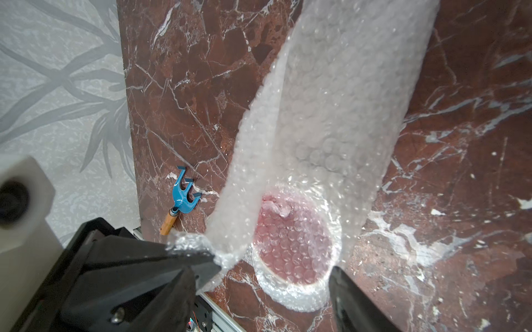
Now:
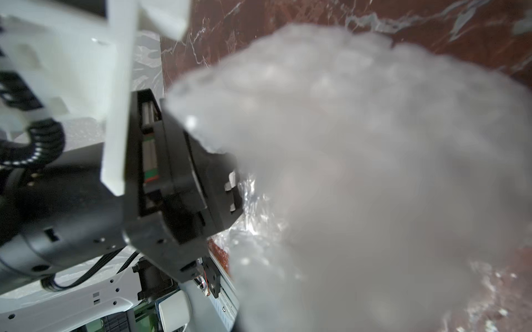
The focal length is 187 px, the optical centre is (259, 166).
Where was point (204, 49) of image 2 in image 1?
[188, 97]
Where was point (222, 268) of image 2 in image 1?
[214, 304]
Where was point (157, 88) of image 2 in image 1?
[119, 121]
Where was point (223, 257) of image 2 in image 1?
[216, 292]
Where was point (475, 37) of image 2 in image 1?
[407, 139]
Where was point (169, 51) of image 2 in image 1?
[139, 88]
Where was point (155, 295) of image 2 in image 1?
out of view
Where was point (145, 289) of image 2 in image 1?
out of view
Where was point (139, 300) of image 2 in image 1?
out of view
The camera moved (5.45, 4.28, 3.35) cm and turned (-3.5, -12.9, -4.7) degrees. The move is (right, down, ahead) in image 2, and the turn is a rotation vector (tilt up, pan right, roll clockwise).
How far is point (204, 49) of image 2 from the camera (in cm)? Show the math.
In image 1: (188, 97)
Lens distortion: small, but non-square pixels can throw off triangulation
Depth ≈ 32.4 cm
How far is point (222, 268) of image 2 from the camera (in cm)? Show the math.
In image 1: (214, 304)
Lens distortion: small, but non-square pixels can throw off triangulation
Depth ≈ 39.3 cm
